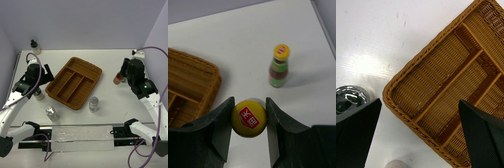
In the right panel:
<question>How far must I push the gripper forward so the fingertips line up with the silver-lidded shaker @ (348, 99)?
a. 3.6 centimeters
b. 2.1 centimeters
c. 0.7 centimeters
d. 1.2 centimeters</question>
<answer>a</answer>
<question>The silver-lidded shaker @ (348, 99) sits on which side of the fingers, left or right?
a. right
b. left</question>
<answer>b</answer>
